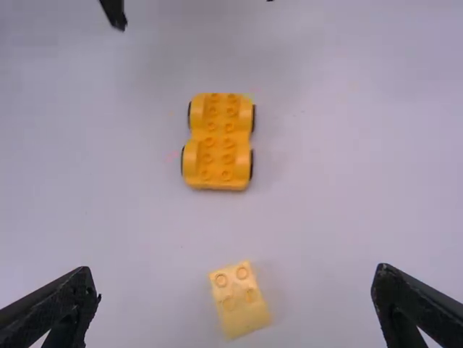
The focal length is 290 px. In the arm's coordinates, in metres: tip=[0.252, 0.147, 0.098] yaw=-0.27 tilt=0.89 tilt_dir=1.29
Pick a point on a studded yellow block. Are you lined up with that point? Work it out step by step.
Studded yellow block: pixel (243, 312)
Where the gripper would land if it went straight down: (232, 296)
Error right in the image: about 0.007 m
Error up in the image: about -0.010 m
Image right, in the arm's axes = (cos(yaw), sin(yaw)) = (cos(-0.27), sin(-0.27)) = (0.964, -0.267)
Image up, in the arm's axes = (-sin(yaw), cos(yaw)) = (0.267, 0.964)
Move = error right * image right + error up * image up = 0.007 * (0.964, -0.267) + (-0.010) * (0.267, 0.964) = (0.004, -0.012) m
Goal = tip + move = (0.252, 0.147) + (0.004, -0.012) = (0.256, 0.135) m
Distance to move = sqrt(0.004^2 + (-0.012)^2) = 0.013 m
Lined up (within 0.02 m)? 0.013 < 0.02, so yes
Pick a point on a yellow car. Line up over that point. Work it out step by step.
Yellow car: pixel (218, 152)
Where the gripper would land if it went straight down: (232, 296)
Error right in the image: about -0.013 m
Error up in the image: about 0.114 m
Image right, in the arm's axes = (cos(yaw), sin(yaw)) = (cos(-0.27), sin(-0.27)) = (0.964, -0.267)
Image up, in the arm's axes = (-sin(yaw), cos(yaw)) = (0.267, 0.964)
Move = error right * image right + error up * image up = -0.013 * (0.964, -0.267) + 0.114 * (0.267, 0.964) = (0.018, 0.113) m
Goal = tip + move = (0.252, 0.147) + (0.018, 0.113) = (0.270, 0.260) m
Distance to move = sqrt(0.018^2 + 0.113^2) = 0.114 m
Lined up already (within 0.02 m)? 0.114 >= 0.02, so no
